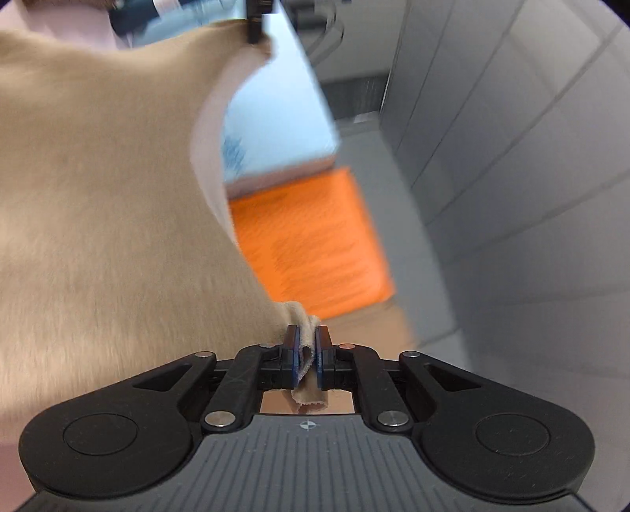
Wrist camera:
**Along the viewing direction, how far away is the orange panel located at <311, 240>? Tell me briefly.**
0.37 metres.

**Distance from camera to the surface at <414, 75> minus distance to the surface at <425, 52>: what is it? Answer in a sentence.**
It's 0.34 metres farther away.

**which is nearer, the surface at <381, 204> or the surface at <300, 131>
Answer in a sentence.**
The surface at <300, 131> is nearer.

